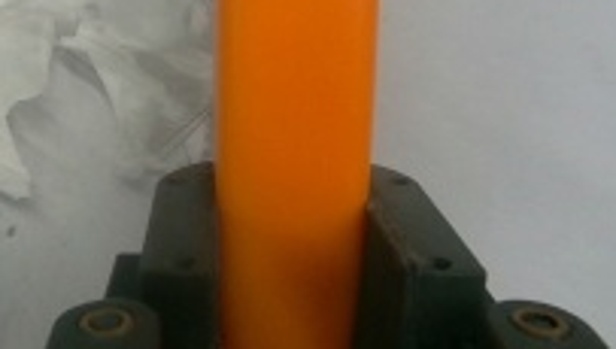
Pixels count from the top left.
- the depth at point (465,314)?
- 3.1 inches
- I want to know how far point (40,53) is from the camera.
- 6.7 inches
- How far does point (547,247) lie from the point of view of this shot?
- 7.1 inches
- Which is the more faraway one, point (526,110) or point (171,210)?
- Point (526,110)
